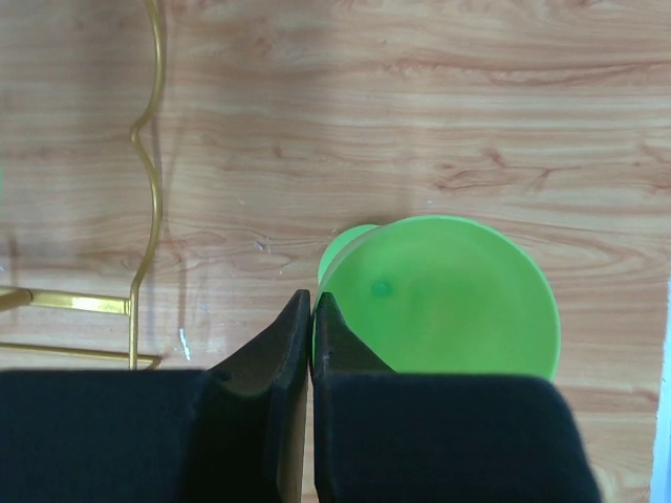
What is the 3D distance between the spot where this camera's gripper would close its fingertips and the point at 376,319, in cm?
3.9

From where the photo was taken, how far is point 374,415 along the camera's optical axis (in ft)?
0.10

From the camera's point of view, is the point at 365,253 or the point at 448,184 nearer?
the point at 365,253

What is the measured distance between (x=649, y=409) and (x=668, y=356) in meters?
0.04

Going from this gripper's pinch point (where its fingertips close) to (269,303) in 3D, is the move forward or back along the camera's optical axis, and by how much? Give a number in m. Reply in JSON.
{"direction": "forward", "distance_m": 0.166}

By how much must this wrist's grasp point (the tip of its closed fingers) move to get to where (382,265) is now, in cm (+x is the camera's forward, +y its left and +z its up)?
(2.4, -2.7, 1.2)

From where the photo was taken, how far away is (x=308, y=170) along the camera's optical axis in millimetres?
303

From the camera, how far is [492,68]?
11.58 inches

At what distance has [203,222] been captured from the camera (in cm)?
30.8

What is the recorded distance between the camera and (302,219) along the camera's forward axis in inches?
12.11

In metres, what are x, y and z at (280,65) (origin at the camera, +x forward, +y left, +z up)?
(0.295, 0.038, 0.133)

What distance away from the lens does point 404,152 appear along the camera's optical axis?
0.30 meters

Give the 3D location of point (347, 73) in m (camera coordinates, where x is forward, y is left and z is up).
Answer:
(0.295, -0.011, 0.127)

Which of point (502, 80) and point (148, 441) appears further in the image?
point (502, 80)

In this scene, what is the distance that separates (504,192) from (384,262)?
177mm

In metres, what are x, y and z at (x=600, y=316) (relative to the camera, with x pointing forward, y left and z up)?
(0.314, -0.208, -0.053)

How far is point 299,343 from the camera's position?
0.10 metres

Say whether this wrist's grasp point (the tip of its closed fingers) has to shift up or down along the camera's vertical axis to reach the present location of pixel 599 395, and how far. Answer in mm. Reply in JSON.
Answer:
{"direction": "down", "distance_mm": 97}

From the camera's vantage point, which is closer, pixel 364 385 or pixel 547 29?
pixel 364 385

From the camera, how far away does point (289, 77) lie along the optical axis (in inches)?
11.65

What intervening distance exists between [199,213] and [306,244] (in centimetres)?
8.4

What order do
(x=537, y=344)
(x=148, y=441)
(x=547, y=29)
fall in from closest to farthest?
(x=148, y=441)
(x=537, y=344)
(x=547, y=29)

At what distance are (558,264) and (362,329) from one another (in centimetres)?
21.1

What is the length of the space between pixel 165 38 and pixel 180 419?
32.9cm

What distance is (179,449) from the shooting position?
3.0 centimetres

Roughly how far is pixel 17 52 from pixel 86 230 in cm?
13.6

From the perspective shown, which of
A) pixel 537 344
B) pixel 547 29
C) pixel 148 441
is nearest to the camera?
pixel 148 441
